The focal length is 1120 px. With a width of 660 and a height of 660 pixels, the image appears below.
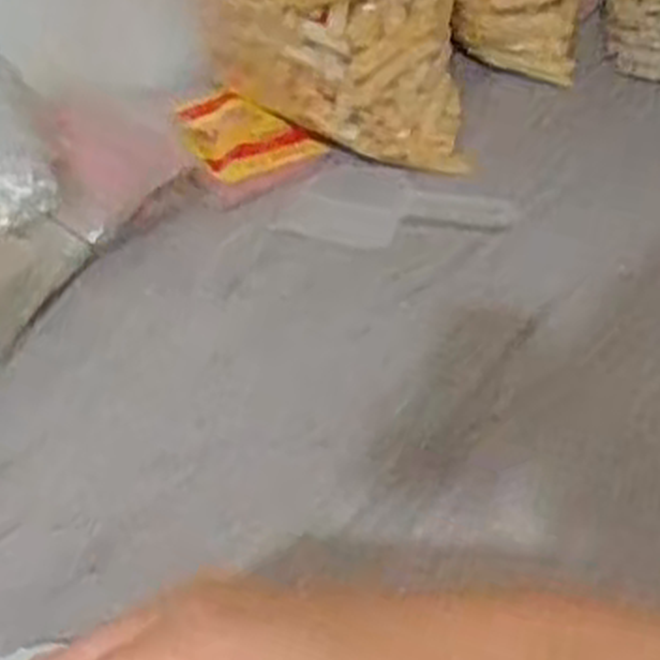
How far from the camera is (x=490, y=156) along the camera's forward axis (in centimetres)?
79.3

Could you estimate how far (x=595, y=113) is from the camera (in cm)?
84.5

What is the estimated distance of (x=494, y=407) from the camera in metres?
0.656

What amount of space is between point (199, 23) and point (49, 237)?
168 millimetres

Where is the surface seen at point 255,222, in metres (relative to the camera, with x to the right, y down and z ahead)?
(-0.049, -0.072, 0.737)

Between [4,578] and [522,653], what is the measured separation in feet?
1.314

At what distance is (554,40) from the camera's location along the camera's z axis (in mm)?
835

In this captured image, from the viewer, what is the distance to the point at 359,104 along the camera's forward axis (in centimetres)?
75.4

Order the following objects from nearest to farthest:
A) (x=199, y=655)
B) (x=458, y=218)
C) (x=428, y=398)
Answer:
1. (x=199, y=655)
2. (x=428, y=398)
3. (x=458, y=218)

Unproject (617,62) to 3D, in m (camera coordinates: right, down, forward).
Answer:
(0.219, -0.204, 0.837)

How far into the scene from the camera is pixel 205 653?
0.850ft

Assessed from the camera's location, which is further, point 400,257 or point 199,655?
point 400,257

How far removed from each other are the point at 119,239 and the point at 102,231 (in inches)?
0.51

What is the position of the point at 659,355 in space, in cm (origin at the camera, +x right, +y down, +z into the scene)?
(20.0, 1.5, 67.4)

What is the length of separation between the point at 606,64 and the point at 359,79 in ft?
0.709

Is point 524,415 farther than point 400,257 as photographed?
No

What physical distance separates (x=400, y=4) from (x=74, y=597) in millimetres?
416

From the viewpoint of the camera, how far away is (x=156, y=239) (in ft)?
2.451

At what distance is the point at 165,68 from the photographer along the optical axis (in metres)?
0.743

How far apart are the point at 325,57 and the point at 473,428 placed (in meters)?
0.264

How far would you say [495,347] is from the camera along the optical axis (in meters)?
0.669

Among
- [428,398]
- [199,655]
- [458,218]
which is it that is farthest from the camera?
[458,218]

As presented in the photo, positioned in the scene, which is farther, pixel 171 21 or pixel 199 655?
pixel 171 21
